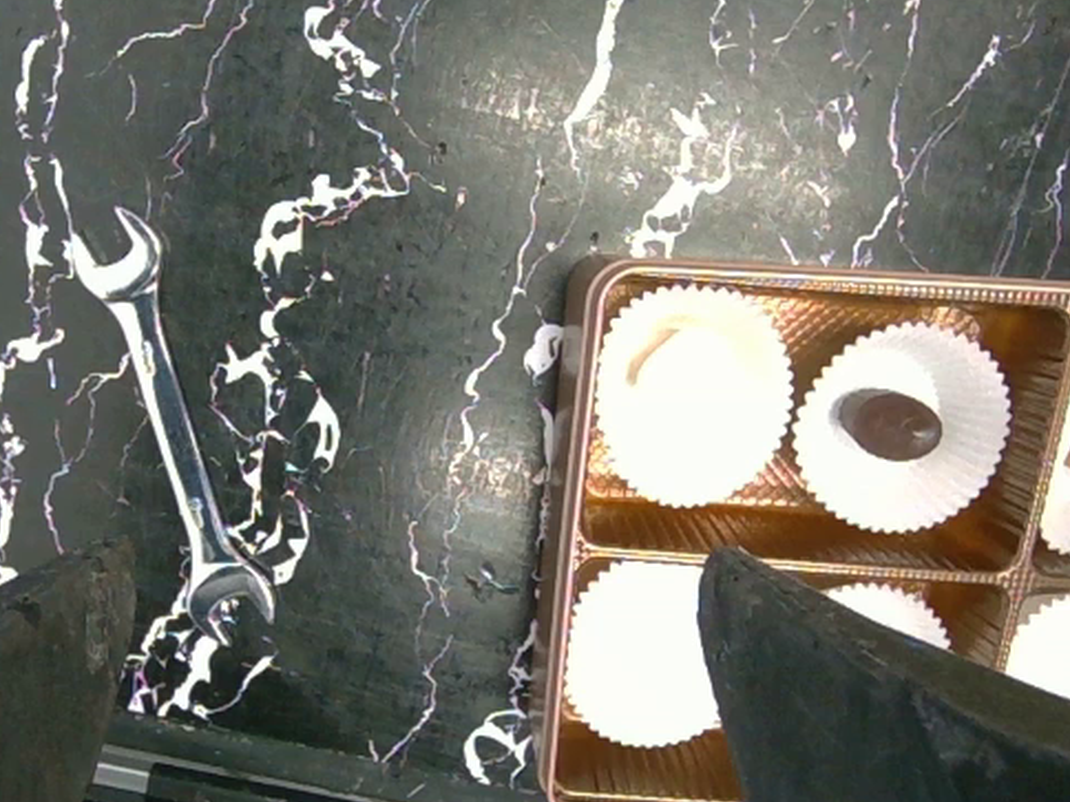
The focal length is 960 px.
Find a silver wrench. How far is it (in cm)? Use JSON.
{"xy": [116, 248], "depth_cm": 35.4}
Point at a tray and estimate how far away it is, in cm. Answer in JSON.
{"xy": [973, 564], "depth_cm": 33.4}
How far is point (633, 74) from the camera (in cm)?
33.7
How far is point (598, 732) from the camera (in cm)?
36.2
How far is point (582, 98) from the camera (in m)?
0.34
